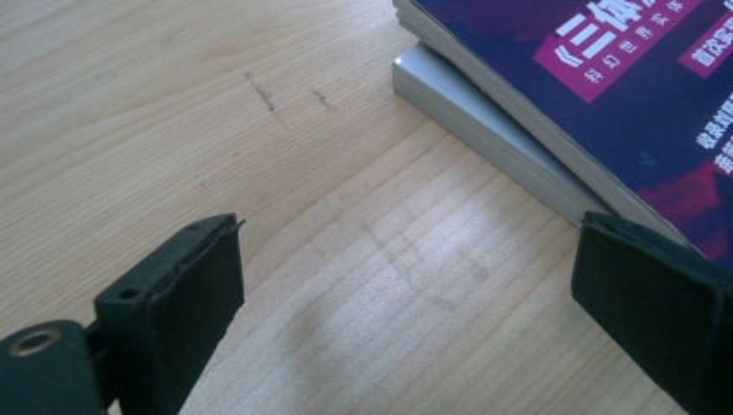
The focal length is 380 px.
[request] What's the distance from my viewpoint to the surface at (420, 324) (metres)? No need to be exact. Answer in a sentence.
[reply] Along the camera's viewing axis, the surface at (420, 324) is 0.12 metres out.
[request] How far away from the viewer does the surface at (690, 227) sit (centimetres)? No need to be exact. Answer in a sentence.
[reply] From the viewpoint of this photo, the surface at (690, 227) is 9 centimetres away.
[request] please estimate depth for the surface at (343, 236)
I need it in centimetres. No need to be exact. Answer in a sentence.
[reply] The estimated depth of the surface at (343, 236) from the camera is 14 centimetres.
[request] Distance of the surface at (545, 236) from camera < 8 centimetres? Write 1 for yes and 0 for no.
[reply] 0
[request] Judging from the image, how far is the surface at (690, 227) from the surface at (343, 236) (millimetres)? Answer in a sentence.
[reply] Going straight from the surface at (690, 227) to the surface at (343, 236) covers 101 millimetres.
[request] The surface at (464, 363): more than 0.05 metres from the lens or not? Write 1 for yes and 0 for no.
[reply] 1
